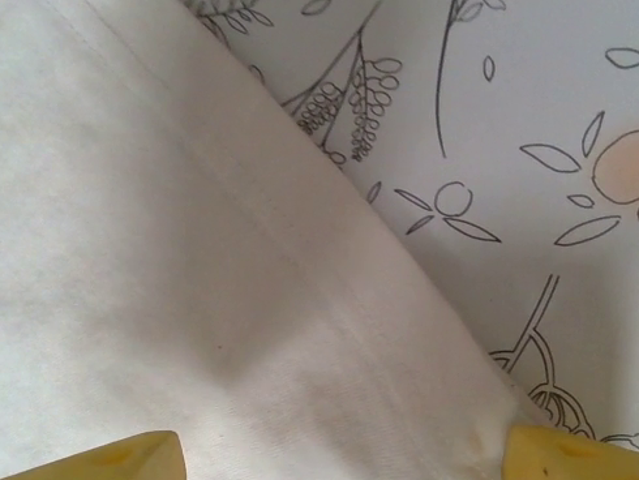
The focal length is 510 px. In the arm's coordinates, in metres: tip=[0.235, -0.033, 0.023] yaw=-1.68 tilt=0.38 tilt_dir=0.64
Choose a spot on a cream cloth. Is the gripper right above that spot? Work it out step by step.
Cream cloth: pixel (146, 258)
Spot straight below the gripper: (361, 415)
Offset right in the picture ≈ -0.048 m
Offset up in the picture ≈ 0.033 m
Picture right, in the arm's axes = (cos(yaw), sin(yaw)) = (cos(-1.68), sin(-1.68)) = (-0.109, -0.994)
Picture up, in the arm's axes = (-sin(yaw), cos(yaw)) = (0.994, -0.109)
Move = offset right × picture right + offset up × picture up = -0.048 × (-0.109, -0.994) + 0.033 × (0.994, -0.109) = (0.038, 0.044) m
Goal = tip + move = (0.235, -0.033) + (0.038, 0.044) = (0.273, 0.011) m
Distance to move = √(0.038² + 0.044²) = 0.058 m
Lined up (within 0.02 m)? 0.058 ≥ 0.02, so no
